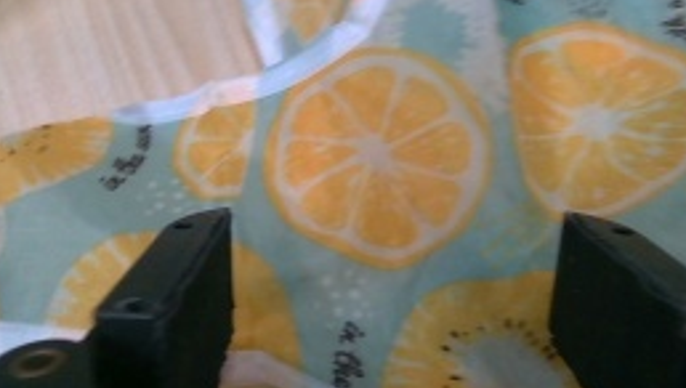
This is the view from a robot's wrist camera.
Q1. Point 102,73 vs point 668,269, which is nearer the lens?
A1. point 668,269

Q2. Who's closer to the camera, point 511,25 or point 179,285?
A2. point 179,285

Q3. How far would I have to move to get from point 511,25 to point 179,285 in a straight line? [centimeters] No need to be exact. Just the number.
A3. 11

